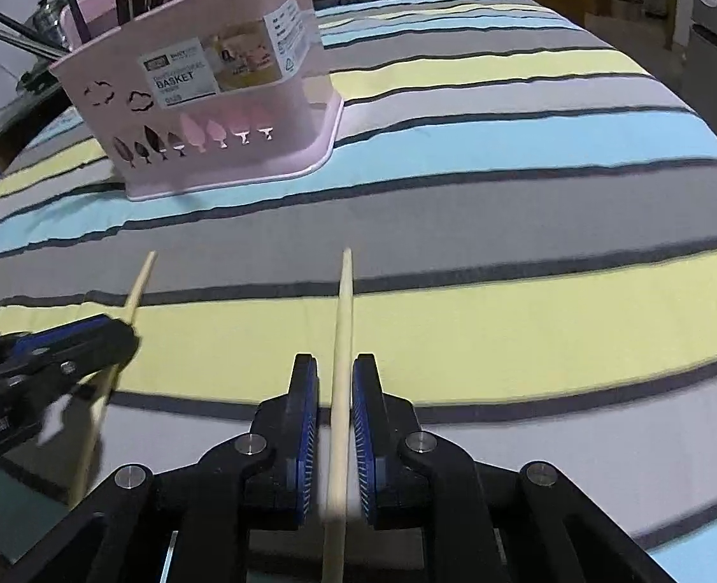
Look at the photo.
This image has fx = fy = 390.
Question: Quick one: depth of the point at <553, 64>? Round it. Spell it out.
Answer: twenty-two centimetres

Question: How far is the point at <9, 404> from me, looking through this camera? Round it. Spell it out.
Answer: seven centimetres

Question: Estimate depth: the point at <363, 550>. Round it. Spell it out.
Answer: ten centimetres

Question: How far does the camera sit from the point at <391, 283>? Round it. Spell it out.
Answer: fifteen centimetres

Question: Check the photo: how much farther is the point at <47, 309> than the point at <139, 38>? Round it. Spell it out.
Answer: four centimetres

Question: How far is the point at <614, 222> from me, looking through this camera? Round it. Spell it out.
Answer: fourteen centimetres

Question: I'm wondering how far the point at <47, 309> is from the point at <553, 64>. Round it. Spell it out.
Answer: thirty-seven centimetres

